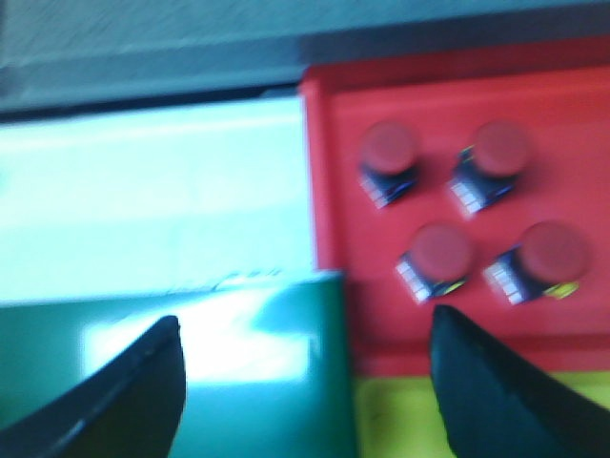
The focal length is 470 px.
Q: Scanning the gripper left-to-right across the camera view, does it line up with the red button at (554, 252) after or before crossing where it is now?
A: After.
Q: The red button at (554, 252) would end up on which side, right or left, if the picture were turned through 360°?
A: Right.
